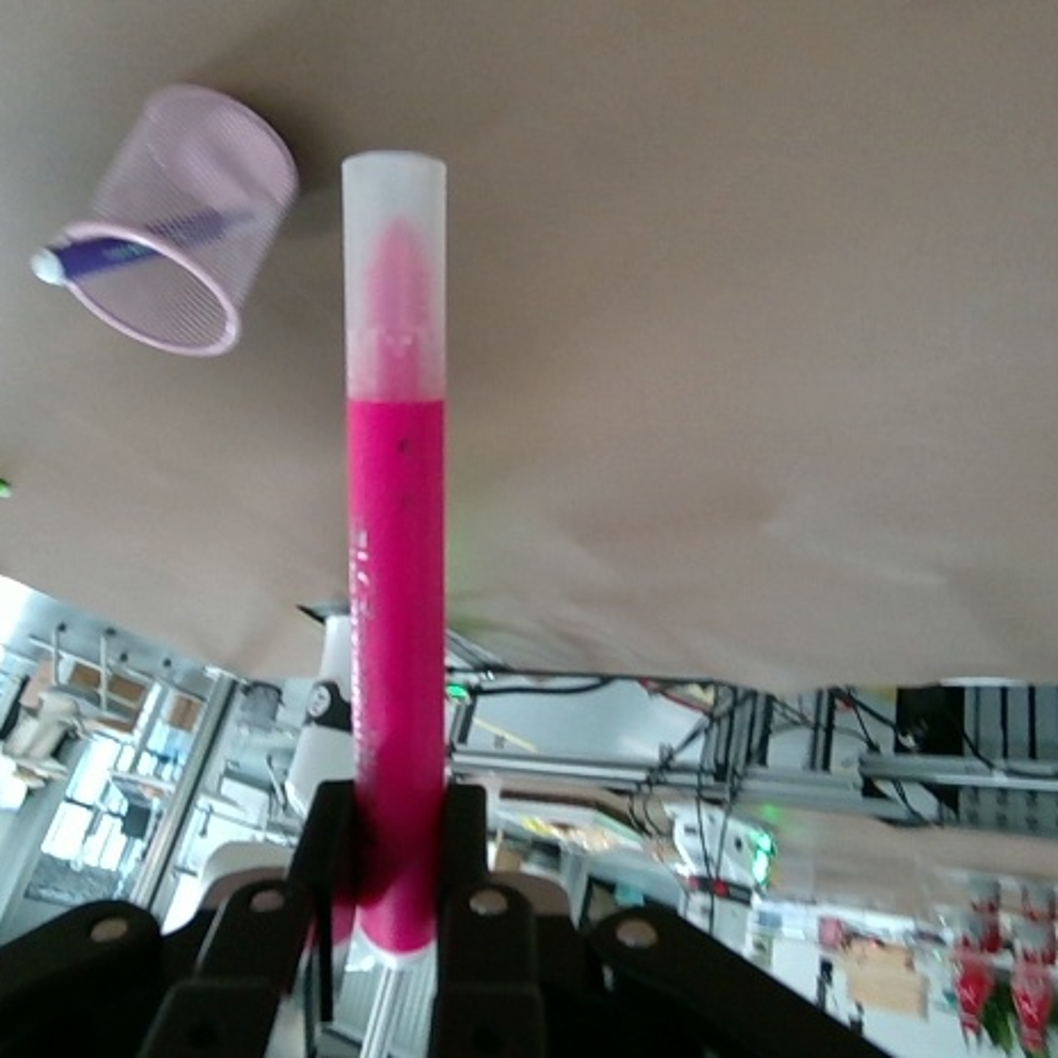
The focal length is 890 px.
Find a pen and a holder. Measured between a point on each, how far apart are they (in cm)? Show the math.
Pen: pixel (106, 256), depth ≈ 41.0 cm
Holder: pixel (174, 222), depth ≈ 39.8 cm
Difference in the image plane ≈ 3.8 cm
Depth difference = 41.0 - 39.8 = 1.2 cm
Straight-line distance = √(difference in the image plane² + depth difference²) = √(3.8² + 1.2²) = 4.0 cm
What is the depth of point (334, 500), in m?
0.82
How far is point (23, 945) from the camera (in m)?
0.11
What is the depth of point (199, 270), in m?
0.40
